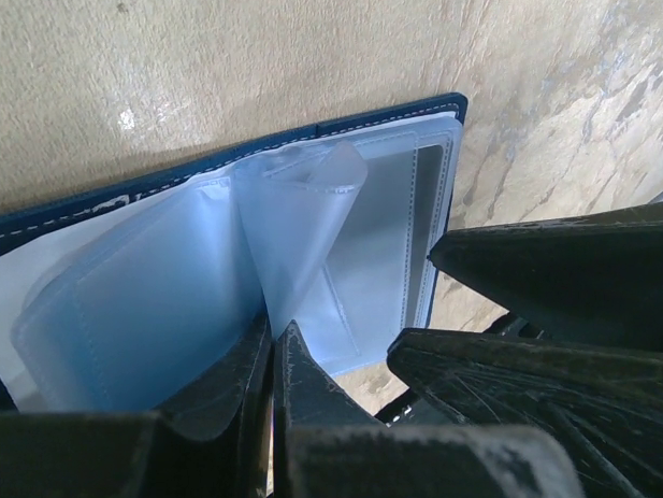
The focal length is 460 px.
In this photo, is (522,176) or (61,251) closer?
(61,251)

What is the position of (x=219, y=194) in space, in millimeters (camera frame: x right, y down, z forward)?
(-29, -14, 118)

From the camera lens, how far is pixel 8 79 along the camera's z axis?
3.21 inches

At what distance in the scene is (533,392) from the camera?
10.0cm

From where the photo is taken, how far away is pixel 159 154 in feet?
0.347

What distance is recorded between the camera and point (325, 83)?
12.3 cm

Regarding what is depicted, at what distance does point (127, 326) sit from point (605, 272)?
12.8 cm

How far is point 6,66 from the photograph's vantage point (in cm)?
8.1

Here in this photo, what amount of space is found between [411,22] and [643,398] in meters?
0.106

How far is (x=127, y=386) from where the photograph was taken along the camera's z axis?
0.123 meters

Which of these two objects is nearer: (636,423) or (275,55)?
(636,423)

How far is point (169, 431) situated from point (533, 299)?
0.419ft

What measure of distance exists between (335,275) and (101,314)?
0.071 m

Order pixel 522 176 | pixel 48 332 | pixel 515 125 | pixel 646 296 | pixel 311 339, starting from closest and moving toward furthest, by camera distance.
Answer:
pixel 48 332 < pixel 646 296 < pixel 311 339 < pixel 515 125 < pixel 522 176

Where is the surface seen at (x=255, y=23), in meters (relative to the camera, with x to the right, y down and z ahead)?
(-0.018, -0.052, 0.105)

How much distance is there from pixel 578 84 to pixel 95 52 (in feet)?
0.615

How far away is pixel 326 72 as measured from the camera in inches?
4.81

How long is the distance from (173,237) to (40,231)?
1.18 inches

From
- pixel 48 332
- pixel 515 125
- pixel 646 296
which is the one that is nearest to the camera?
pixel 48 332

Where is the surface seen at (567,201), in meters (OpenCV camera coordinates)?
(0.122, -0.024, 0.246)

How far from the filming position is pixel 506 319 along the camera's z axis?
0.902 ft

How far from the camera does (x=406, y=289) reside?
0.541 ft

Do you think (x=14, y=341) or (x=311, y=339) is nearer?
(x=14, y=341)
